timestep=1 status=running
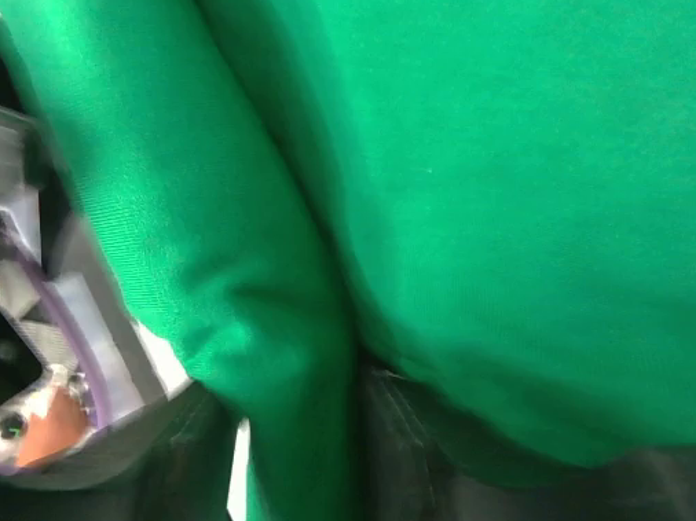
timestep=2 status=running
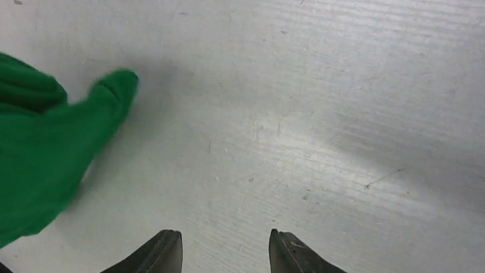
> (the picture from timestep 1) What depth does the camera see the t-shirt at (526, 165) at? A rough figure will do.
8 centimeters or so.
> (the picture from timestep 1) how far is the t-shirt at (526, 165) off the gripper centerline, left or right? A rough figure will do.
3 centimeters right to line up with the t-shirt at (526, 165).
